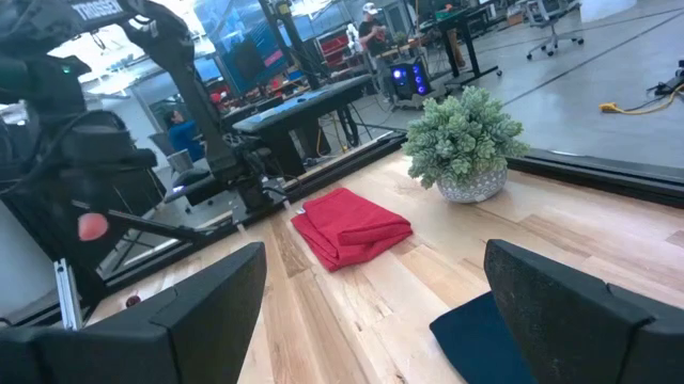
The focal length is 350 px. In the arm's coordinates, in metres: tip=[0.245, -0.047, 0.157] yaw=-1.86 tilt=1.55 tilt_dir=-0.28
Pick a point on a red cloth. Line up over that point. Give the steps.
Red cloth: pixel (350, 229)
Going straight down, the gripper lands: below the image
Offset right in the image ≈ -0.056 m
Offset up in the image ≈ 0.321 m
Image right, in the arm's axes = (cos(yaw), sin(yaw)) = (cos(-1.86), sin(-1.86)) = (-0.285, -0.958)
Image up, in the arm's axes = (-sin(yaw), cos(yaw)) = (0.958, -0.285)
Move = offset right × image right + offset up × image up = -0.056 × (-0.285, -0.958) + 0.321 × (0.958, -0.285) = (0.323, -0.038) m
Goal = tip + move = (0.245, -0.047) + (0.323, -0.038) = (0.568, -0.085) m
Distance to move = √(0.323² + (-0.038)²) = 0.325 m
Lined up to begin with (within 0.02 m)? 0.325 ≥ 0.02, so no
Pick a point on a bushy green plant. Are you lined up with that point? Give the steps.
Bushy green plant: pixel (460, 145)
Going straight down, the gripper lands: below the image
Offset right in the image ≈ 0.104 m
Offset up in the image ≈ 0.299 m
Image right, in the arm's axes = (cos(yaw), sin(yaw)) = (cos(-1.86), sin(-1.86)) = (-0.285, -0.958)
Image up, in the arm's axes = (-sin(yaw), cos(yaw)) = (0.958, -0.285)
Move = offset right × image right + offset up × image up = 0.104 × (-0.285, -0.958) + 0.299 × (0.958, -0.285) = (0.257, -0.185) m
Goal = tip + move = (0.245, -0.047) + (0.257, -0.185) = (0.502, -0.232) m
Distance to move = √(0.257² + (-0.185)²) = 0.317 m
Lined up (within 0.02 m)? 0.317 ≥ 0.02, so no
